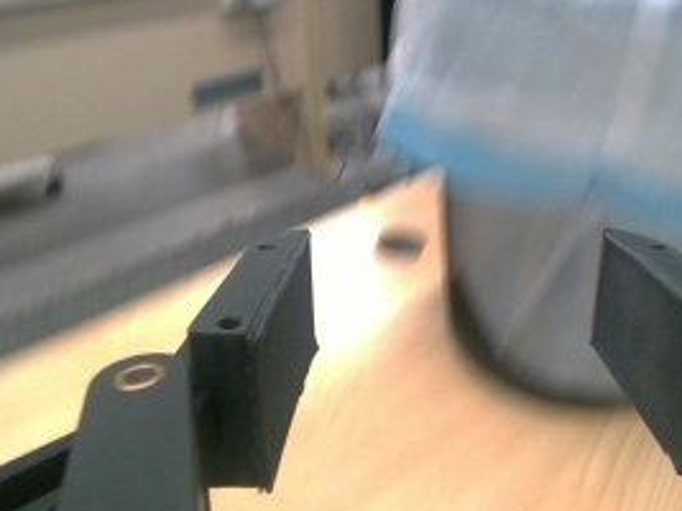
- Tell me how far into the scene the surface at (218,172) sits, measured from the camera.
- about 1.982 meters
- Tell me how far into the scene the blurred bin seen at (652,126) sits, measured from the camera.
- about 0.218 meters
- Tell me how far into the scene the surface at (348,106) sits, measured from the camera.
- about 2.310 meters
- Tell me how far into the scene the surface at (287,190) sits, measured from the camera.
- about 1.841 meters
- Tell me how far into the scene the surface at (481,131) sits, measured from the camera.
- about 0.255 meters
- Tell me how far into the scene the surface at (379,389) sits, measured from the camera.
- about 0.398 meters
